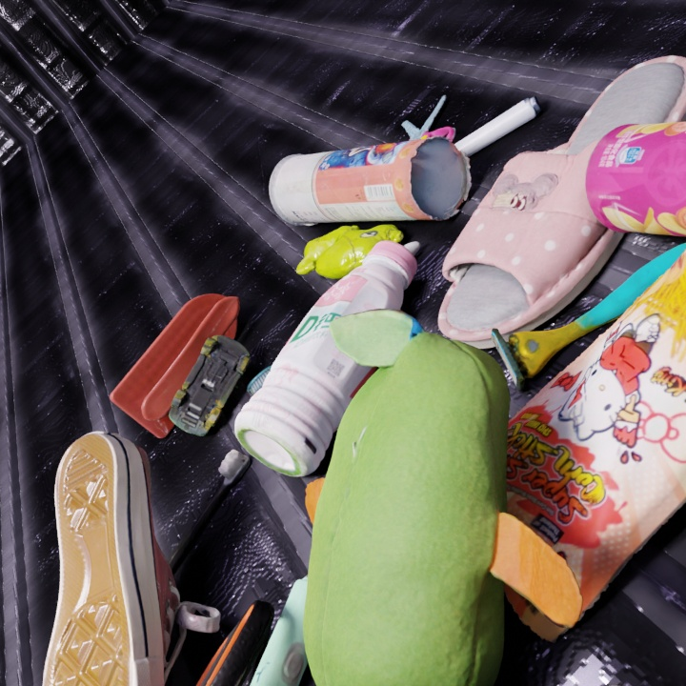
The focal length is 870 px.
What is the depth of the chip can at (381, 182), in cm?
79.8
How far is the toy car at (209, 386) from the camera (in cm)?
76.1
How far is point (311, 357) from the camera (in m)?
0.620
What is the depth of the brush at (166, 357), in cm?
81.0
